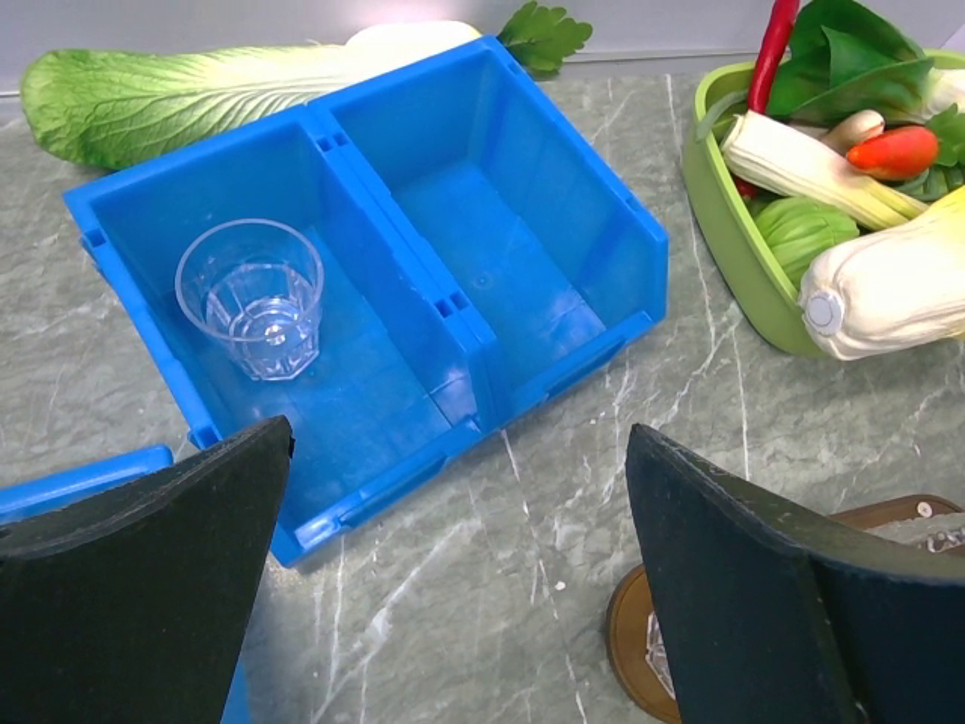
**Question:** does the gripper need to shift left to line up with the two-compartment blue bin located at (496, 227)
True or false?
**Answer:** False.

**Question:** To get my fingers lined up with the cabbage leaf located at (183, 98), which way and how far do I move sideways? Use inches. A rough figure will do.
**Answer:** Left by 8in.

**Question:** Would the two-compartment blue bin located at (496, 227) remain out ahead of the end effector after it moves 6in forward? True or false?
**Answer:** True.

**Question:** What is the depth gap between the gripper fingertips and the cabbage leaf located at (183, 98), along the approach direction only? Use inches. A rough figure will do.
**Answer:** Approximately 13in.

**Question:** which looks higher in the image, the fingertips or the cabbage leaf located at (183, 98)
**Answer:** The cabbage leaf located at (183, 98).

